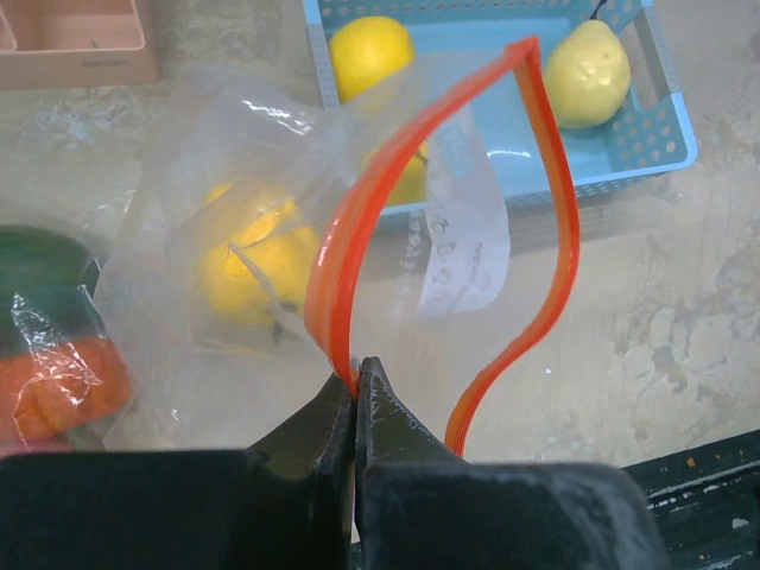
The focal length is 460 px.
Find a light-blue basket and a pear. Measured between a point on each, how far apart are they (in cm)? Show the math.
Light-blue basket: pixel (665, 131), depth ≈ 38.9 cm
Pear: pixel (586, 74), depth ≈ 38.4 cm
Difference in the image plane ≈ 8.4 cm
Depth difference = 38.9 - 38.4 = 0.5 cm
Straight-line distance = √(difference in the image plane² + depth difference²) = √(8.4² + 0.5²) = 8.4 cm
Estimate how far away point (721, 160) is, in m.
0.486
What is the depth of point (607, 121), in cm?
44.0
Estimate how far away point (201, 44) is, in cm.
38.6
